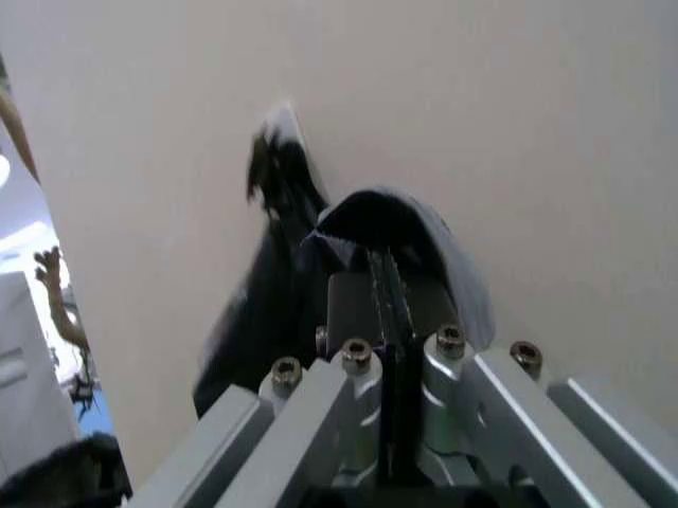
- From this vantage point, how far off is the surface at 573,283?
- ~27.8 cm.
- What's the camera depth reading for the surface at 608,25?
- ~24.4 cm.
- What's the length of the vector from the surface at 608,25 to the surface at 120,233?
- ~64.5 cm.
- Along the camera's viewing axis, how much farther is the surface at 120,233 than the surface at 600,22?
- ~31.7 cm.
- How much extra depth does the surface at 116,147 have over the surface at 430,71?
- ~22.9 cm.
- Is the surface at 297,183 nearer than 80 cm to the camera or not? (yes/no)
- Yes.
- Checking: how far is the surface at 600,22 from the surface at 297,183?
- ~25.9 cm.
